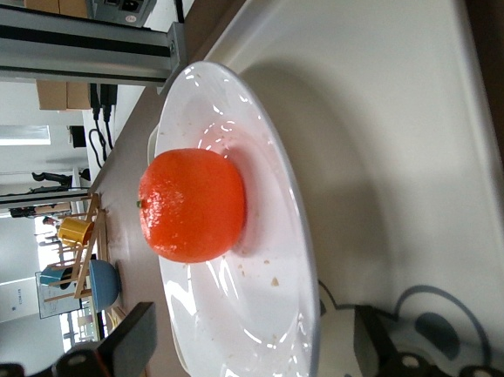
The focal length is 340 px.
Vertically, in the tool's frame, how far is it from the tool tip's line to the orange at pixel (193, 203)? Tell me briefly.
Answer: Target offset 48 mm up.
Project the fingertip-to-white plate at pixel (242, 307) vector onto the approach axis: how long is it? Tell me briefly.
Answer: About 66 mm along the axis.
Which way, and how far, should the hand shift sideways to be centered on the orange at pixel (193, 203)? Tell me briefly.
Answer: Just about 39 mm to the left.
